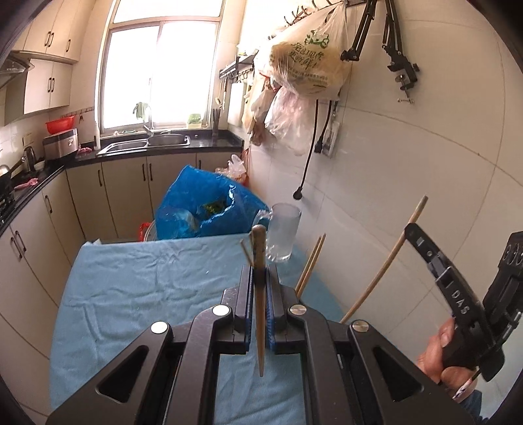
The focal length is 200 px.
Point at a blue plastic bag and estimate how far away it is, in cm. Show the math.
Pixel: (198, 192)
Opposite edges: (160, 203), (256, 196)
Size in pixels = √((256 − 160)² + (203 − 196)²) = 96 px
True size ≈ 39.6 cm
Depth = focal length × true size ÷ size in pixels = 200 × 39.6 ÷ 96 = 82.5 cm
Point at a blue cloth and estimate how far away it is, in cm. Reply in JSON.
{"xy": [120, 288], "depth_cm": 38.5}
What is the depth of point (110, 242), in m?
1.397
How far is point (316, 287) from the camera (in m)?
0.499
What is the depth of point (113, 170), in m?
1.133
